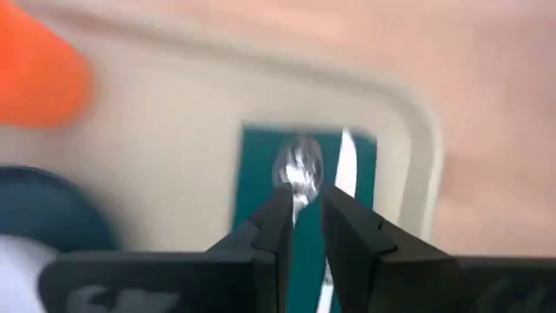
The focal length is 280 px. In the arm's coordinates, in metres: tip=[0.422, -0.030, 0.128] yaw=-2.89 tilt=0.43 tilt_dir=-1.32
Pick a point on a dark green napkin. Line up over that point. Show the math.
Dark green napkin: at (265, 140)
Where the gripper would land: (289, 186)
Error right in the image ~ -0.022 m
Error up in the image ~ 0.041 m
Image right, in the arm's axes = (cos(yaw), sin(yaw)) = (cos(-2.89), sin(-2.89)) = (-0.969, -0.249)
Image up, in the arm's axes = (-sin(yaw), cos(yaw)) = (0.249, -0.969)
Move = error right * image right + error up * image up = -0.022 * (-0.969, -0.249) + 0.041 * (0.249, -0.969) = (0.032, -0.034) m
Target = tip + move = (0.422, -0.030) + (0.032, -0.034) = (0.454, -0.064) m
Length of the move = sqrt(0.032**2 + (-0.034)**2) = 0.047 m
Lined up to begin with (within 0.02 m)? 0.047 >= 0.02, so no
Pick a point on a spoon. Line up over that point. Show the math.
Spoon: at (298, 163)
Where the gripper would land: (289, 186)
Error right in the image ~ 0.007 m
Error up in the image ~ 0.020 m
Image right, in the arm's axes = (cos(yaw), sin(yaw)) = (cos(-2.89), sin(-2.89)) = (-0.969, -0.249)
Image up, in the arm's axes = (-sin(yaw), cos(yaw)) = (0.249, -0.969)
Move = error right * image right + error up * image up = 0.007 * (-0.969, -0.249) + 0.020 * (0.249, -0.969) = (-0.002, -0.021) m
Target = tip + move = (0.422, -0.030) + (-0.002, -0.021) = (0.420, -0.051) m
Length of the move = sqrt((-0.002)**2 + (-0.021)**2) = 0.021 m
Lined up to begin with (within 0.02 m)? 0.021 >= 0.02, so no
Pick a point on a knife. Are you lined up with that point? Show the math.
Knife: at (346, 172)
Where the gripper would land: (289, 186)
Error right in the image ~ 0.050 m
Error up in the image ~ 0.012 m
Image right, in the arm's axes = (cos(yaw), sin(yaw)) = (cos(-2.89), sin(-2.89)) = (-0.969, -0.249)
Image up, in the arm's axes = (-sin(yaw), cos(yaw)) = (0.249, -0.969)
Move = error right * image right + error up * image up = 0.050 * (-0.969, -0.249) + 0.012 * (0.249, -0.969) = (-0.045, -0.024) m
Target = tip + move = (0.422, -0.030) + (-0.045, -0.024) = (0.377, -0.054) m
Length of the move = sqrt((-0.045)**2 + (-0.024)**2) = 0.051 m
Lined up (within 0.02 m)? 0.051 >= 0.02, so no
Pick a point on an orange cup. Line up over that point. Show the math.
Orange cup: at (45, 74)
Where the gripper would land: (289, 186)
Error right in the image ~ -0.177 m
Error up in the image ~ 0.082 m
Image right, in the arm's axes = (cos(yaw), sin(yaw)) = (cos(-2.89), sin(-2.89)) = (-0.969, -0.249)
Image up, in the arm's axes = (-sin(yaw), cos(yaw)) = (0.249, -0.969)
Move = error right * image right + error up * image up = -0.177 * (-0.969, -0.249) + 0.082 * (0.249, -0.969) = (0.192, -0.035) m
Target = tip + move = (0.422, -0.030) + (0.192, -0.035) = (0.614, -0.065) m
Length of the move = sqrt(0.192**2 + (-0.035)**2) = 0.195 m
Lined up to begin with (within 0.02 m)? 0.195 >= 0.02, so no
